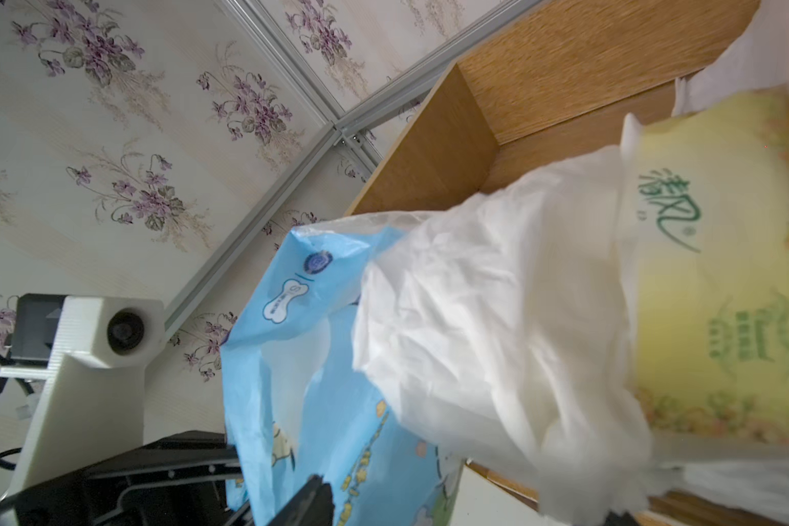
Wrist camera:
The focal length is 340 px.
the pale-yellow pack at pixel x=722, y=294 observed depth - 8.6 cm
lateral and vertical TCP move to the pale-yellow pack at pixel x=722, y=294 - Right by 7.0 cm / up by 5.1 cm
